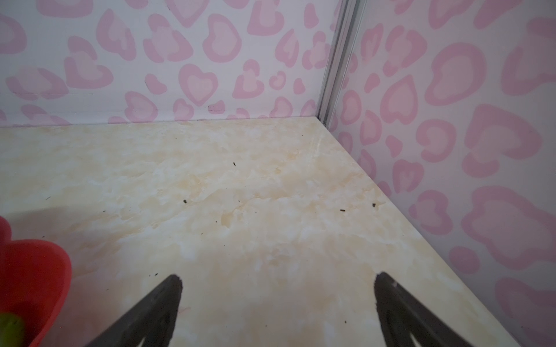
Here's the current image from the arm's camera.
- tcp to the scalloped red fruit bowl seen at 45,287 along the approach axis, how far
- 2.4 centimeters
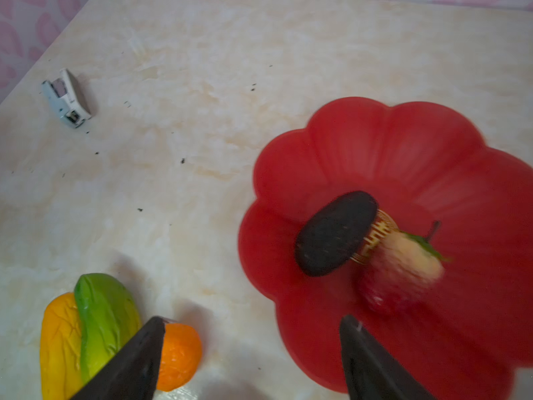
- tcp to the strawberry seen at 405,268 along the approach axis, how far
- 7.2 centimeters
